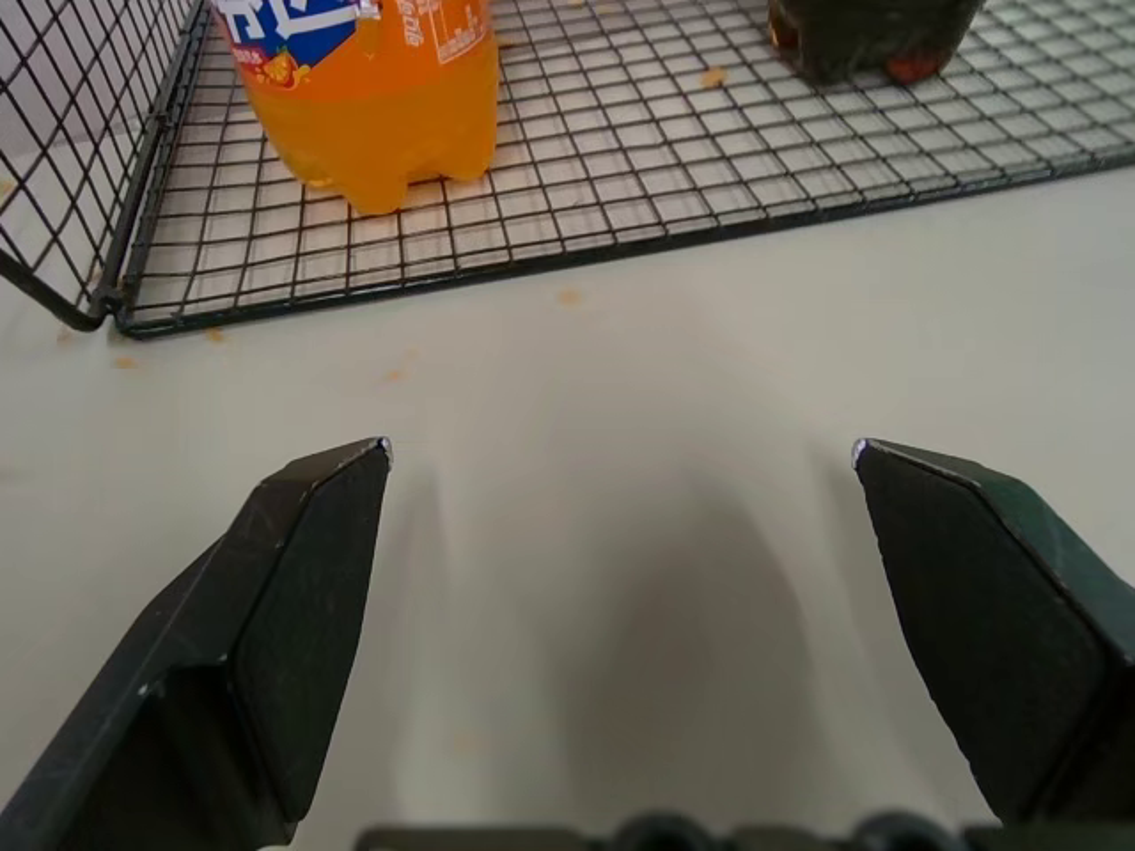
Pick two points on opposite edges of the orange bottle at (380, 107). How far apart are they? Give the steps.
Actual span ≈ 5.8 cm
Opposite edges: (254, 107), (495, 107)
Apparent span = 495 − 254 = 241 px
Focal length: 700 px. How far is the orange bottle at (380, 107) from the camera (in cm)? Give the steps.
Depth = focal length × actual span ÷ apparent span = 700 × 5.8 ÷ 241 = 16.8 cm
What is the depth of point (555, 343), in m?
0.152
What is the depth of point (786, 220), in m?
0.172
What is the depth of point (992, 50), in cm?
22.2
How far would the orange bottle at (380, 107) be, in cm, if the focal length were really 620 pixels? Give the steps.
Depth = focal length × actual span ÷ apparent span = 620 × 5.8 ÷ 241 = 14.9 cm
